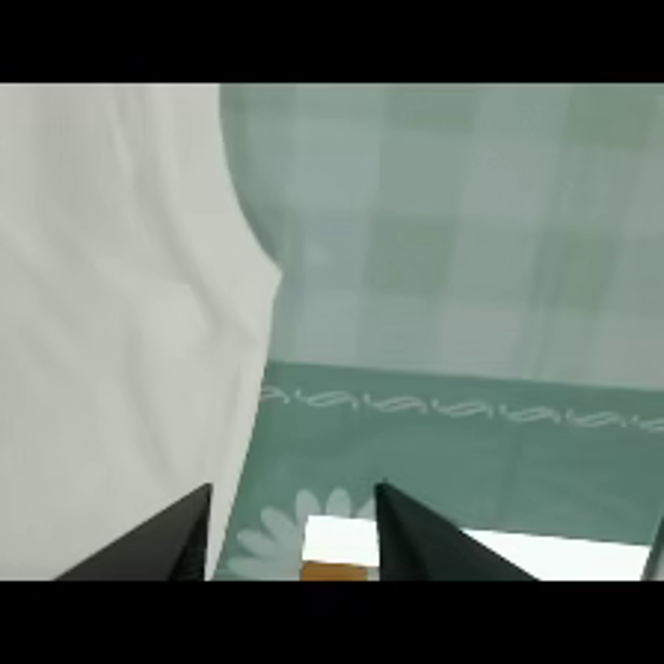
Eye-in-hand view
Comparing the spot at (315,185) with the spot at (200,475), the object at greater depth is the spot at (200,475).
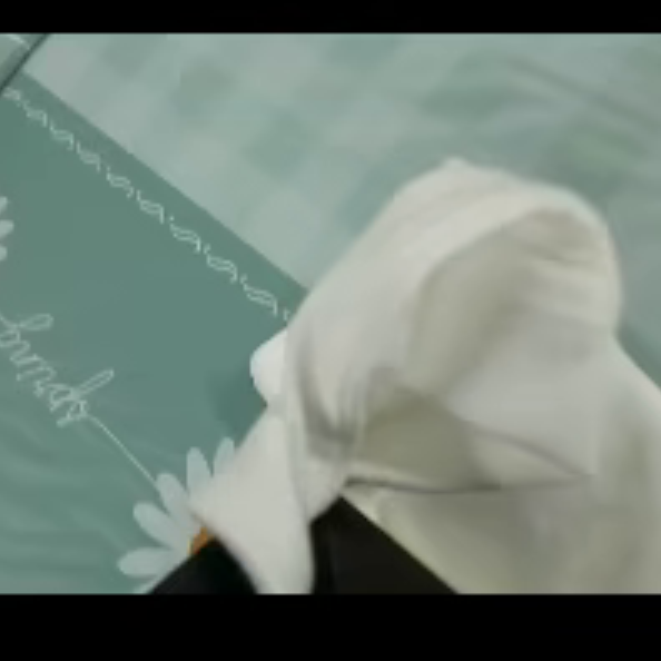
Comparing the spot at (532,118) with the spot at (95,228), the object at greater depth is the spot at (95,228).
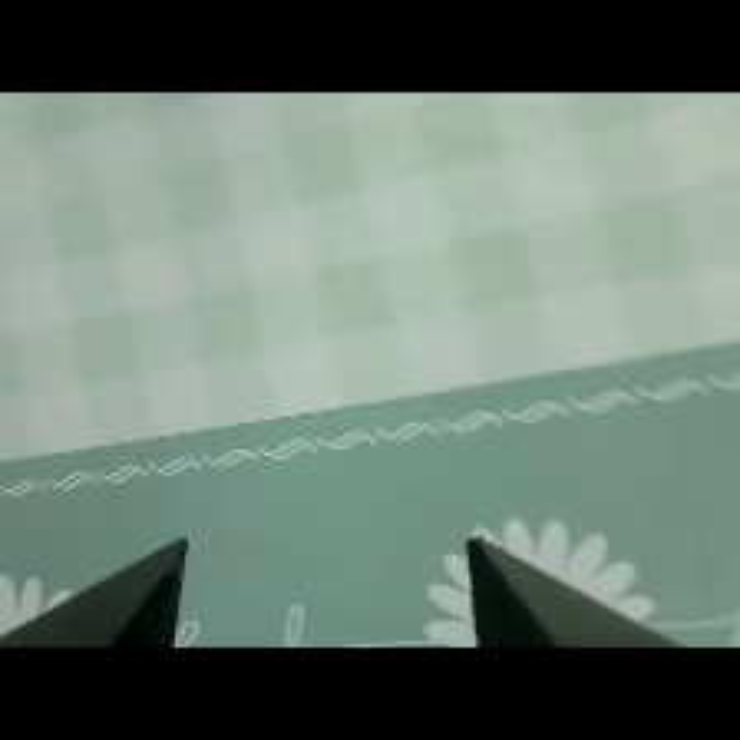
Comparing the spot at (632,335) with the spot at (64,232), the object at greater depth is the spot at (64,232).
